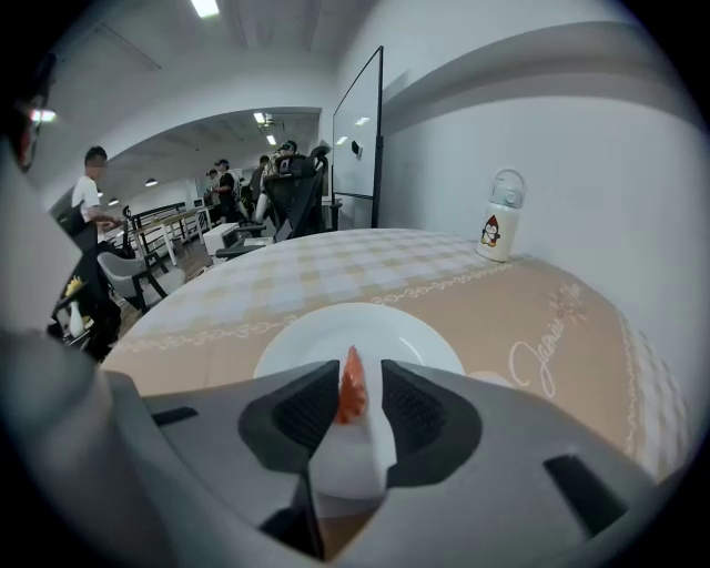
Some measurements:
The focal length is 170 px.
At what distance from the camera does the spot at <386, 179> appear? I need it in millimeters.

1237 mm.

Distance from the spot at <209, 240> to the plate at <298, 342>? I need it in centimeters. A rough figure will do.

206 cm.

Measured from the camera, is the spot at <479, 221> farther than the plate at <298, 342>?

Yes.

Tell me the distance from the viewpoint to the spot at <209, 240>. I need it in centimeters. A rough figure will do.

144 cm.

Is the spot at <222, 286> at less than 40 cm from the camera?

Yes.

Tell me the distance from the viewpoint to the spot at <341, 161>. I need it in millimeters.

1289 mm.

